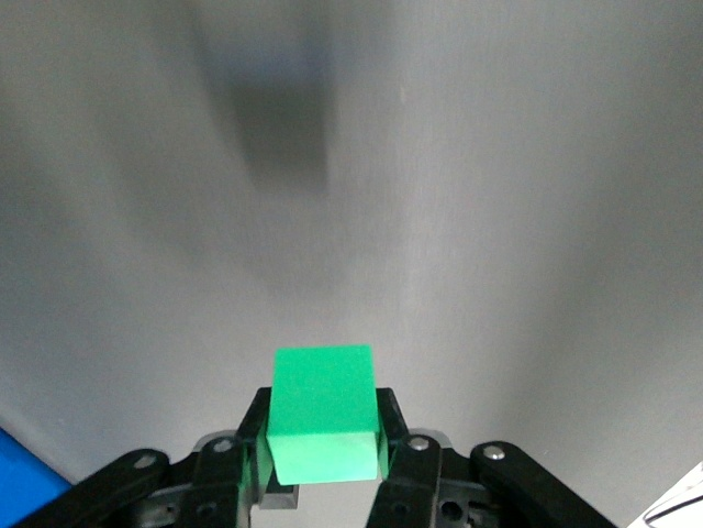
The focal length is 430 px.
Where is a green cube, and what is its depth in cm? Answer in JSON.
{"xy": [323, 415], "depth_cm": 13.3}
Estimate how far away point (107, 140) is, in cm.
19.2
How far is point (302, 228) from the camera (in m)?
0.222
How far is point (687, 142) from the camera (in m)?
0.191
